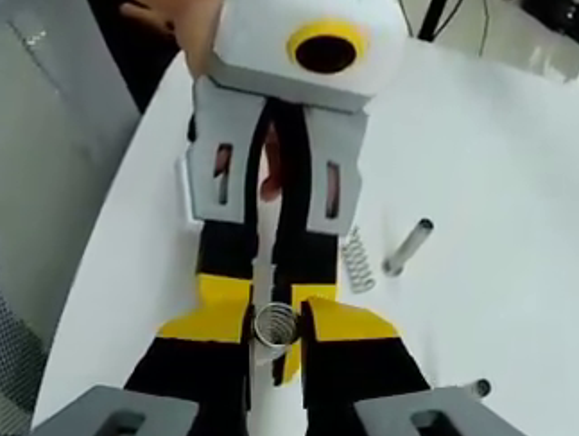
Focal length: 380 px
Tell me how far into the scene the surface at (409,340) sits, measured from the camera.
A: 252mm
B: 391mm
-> A
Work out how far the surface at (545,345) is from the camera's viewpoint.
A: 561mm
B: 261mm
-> B
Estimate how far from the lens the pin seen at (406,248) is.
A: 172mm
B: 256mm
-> B
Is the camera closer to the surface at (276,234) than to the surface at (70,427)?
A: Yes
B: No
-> B
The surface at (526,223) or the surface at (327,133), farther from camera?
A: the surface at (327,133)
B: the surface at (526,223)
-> B
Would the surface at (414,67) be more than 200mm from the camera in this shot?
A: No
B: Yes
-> B
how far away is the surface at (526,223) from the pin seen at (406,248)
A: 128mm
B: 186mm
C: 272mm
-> B
